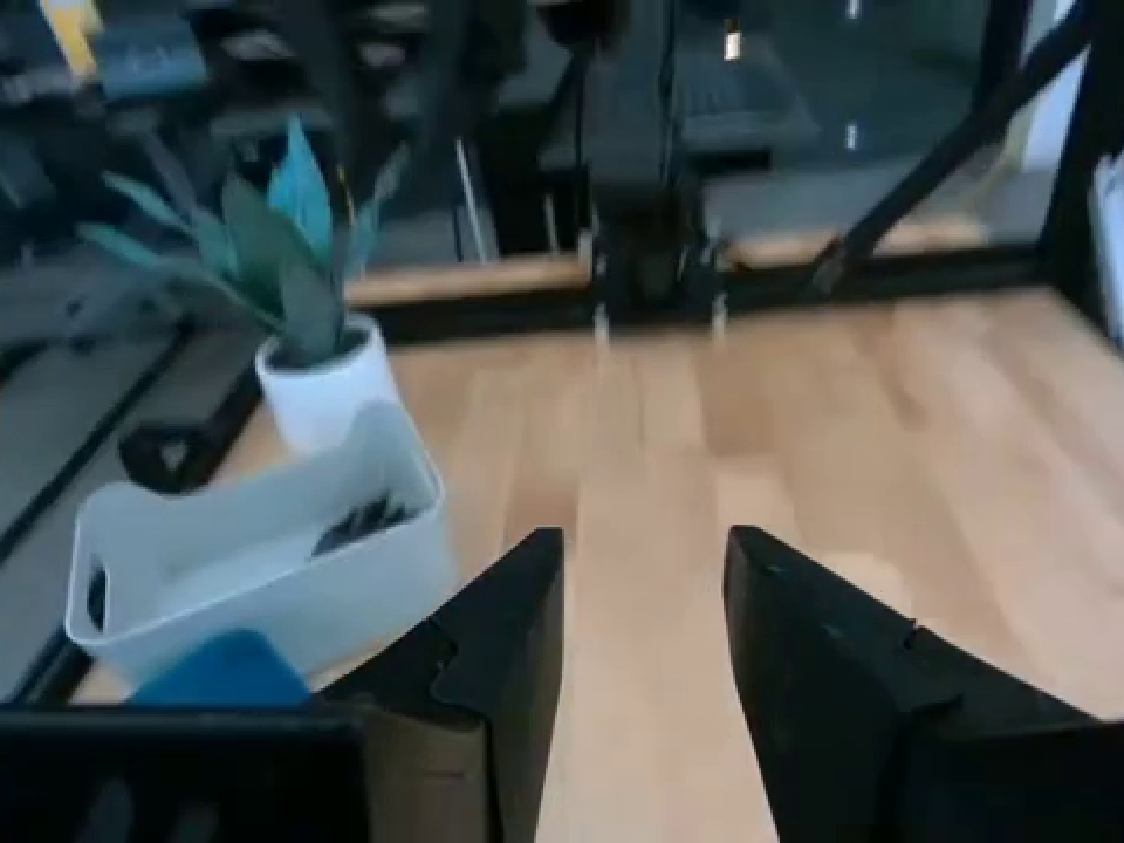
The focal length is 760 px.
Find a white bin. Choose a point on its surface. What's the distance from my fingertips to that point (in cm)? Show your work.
Where the fingertips would meet: pixel (651, 561), depth ≈ 11.0 cm
White bin: pixel (202, 553), depth ≈ 49.8 cm
Ahead = object depth − fingertip depth = 49.8 − 11.0 = 38.8 cm
Right of the fingertips ≈ -25.9 cm
Down from the fingertips ≈ 6.3 cm
Total distance = √(ahead² + right² + down²) = √(38.8² + (-25.9)² + 6.3²) = 47.1 cm
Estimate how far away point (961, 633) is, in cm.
39.8
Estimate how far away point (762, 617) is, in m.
0.087
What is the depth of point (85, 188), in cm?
276.9
